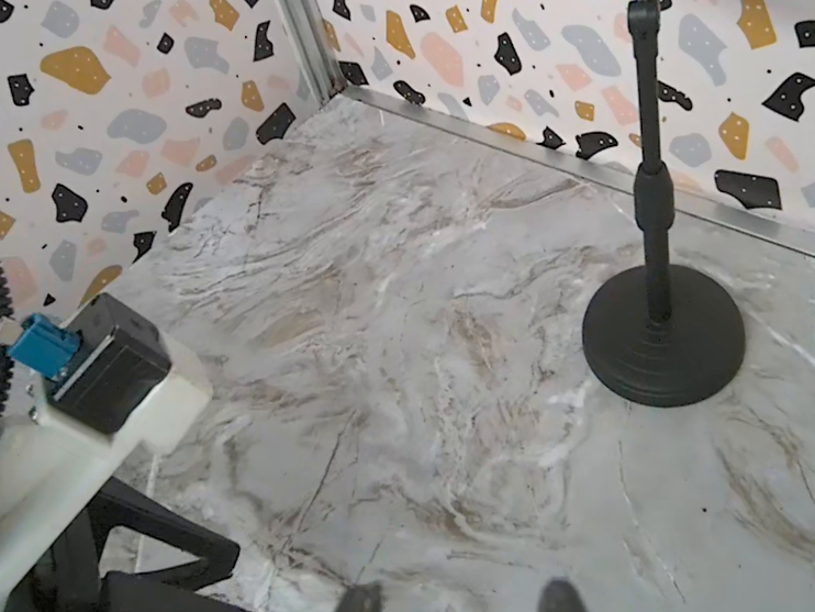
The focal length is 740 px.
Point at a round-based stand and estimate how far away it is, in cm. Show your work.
Pixel: (662, 364)
Endpoints: (583, 336), (744, 336)
Apparent size = 744 - 583 = 161 px
Physical size ≈ 11.2 cm
Distance = focal length * physical size / apparent size = 740 * 11.2 / 161 = 51.5 cm
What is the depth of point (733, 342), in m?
0.517
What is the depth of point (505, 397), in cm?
54.2
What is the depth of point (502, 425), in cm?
52.4
